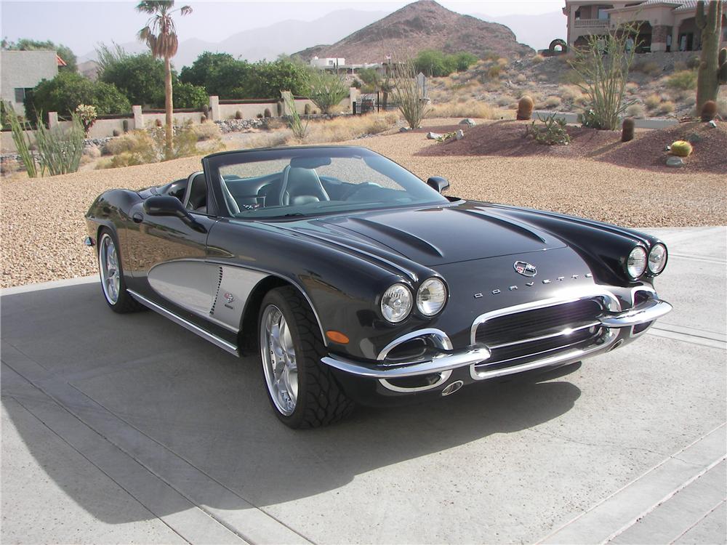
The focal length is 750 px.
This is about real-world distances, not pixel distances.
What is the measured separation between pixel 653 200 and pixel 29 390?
992cm

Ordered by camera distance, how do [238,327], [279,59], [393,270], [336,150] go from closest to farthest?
[393,270] < [238,327] < [336,150] < [279,59]

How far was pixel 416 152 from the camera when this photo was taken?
20.8m

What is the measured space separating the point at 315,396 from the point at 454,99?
41.5m

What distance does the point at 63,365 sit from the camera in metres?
4.87

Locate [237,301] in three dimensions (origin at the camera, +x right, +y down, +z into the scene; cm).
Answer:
(-69, 16, 407)

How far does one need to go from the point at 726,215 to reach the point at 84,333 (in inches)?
335

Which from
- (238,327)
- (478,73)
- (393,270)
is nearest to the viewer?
(393,270)

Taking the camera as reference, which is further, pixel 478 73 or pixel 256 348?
pixel 478 73

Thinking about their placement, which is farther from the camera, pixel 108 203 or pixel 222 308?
pixel 108 203

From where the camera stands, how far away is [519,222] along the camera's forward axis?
4.37m

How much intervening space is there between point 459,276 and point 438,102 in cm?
4093

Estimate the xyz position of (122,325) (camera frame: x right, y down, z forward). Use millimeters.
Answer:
(-1870, 415, 5801)

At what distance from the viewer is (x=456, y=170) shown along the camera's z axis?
1652 centimetres

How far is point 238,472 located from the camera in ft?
11.0

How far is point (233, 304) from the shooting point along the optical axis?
4109 mm

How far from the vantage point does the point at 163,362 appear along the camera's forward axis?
16.0 feet

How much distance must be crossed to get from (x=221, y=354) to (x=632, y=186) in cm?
1037

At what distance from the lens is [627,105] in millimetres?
19578

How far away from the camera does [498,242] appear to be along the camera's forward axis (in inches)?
155

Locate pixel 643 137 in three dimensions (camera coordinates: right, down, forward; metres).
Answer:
(6.85, -3.30, 18.31)

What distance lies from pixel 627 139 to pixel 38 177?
1410 centimetres
